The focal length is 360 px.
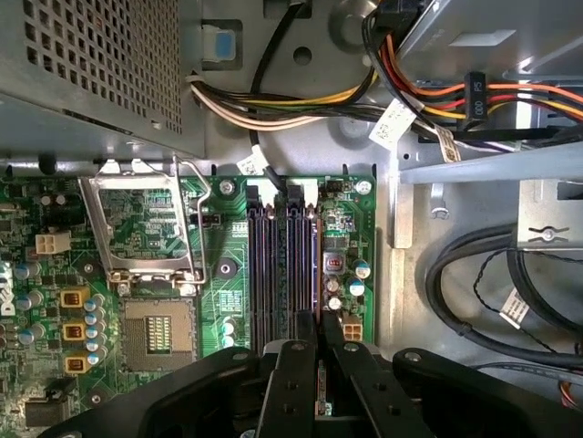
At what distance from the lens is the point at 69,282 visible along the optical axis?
0.640ft

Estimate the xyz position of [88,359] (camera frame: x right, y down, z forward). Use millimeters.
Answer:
(-112, 75, 196)

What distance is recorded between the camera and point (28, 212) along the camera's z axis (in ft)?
0.628

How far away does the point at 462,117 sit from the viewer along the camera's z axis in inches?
6.40

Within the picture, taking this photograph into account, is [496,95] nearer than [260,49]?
Yes

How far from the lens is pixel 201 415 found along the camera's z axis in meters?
0.095

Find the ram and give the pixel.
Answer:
[319, 388]

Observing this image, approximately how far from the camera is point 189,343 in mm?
198

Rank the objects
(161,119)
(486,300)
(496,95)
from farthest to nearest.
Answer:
(486,300), (496,95), (161,119)

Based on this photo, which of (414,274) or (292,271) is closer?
(292,271)

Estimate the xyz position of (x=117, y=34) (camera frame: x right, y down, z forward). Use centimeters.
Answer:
(-4.9, -5.2, 9.9)

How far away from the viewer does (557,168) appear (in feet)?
0.246

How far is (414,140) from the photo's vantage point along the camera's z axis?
193 mm

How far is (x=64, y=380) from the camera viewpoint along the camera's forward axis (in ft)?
0.659

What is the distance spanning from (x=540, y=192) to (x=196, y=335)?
0.180m

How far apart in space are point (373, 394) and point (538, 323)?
17.6 centimetres

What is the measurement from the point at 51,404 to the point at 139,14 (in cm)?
21.1

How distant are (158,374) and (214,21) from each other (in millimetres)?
196

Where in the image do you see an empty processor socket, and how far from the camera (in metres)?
(154,333), 0.198 metres
